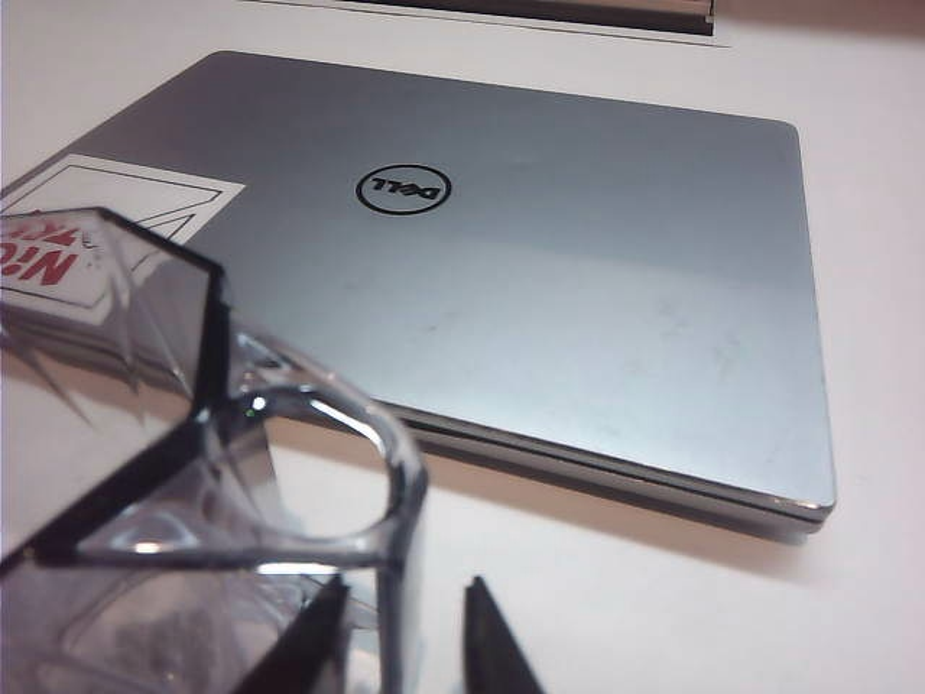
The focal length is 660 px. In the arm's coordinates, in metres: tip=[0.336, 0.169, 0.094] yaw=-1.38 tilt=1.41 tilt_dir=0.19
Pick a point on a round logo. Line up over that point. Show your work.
Round logo: pixel (403, 188)
Going straight down, the gripper lands: below the picture
Error right in the picture ≈ -0.023 m
Error up in the picture ≈ 0.204 m
Picture right, in the arm's axes = (cos(yaw), sin(yaw)) = (cos(-1.38), sin(-1.38)) = (0.190, -0.982)
Picture up, in the arm's axes = (-sin(yaw), cos(yaw)) = (0.982, 0.190)
Move = error right × picture right + error up × picture up = -0.023 × (0.190, -0.982) + 0.204 × (0.982, 0.190) = (0.196, 0.061) m
New position = tip + move = (0.336, 0.169) + (0.196, 0.061) = (0.532, 0.230) m
Length of the move = √(0.196² + 0.061²) = 0.205 m
Lined up before moving (within 0.02 m)? 0.205 ≥ 0.02, so no
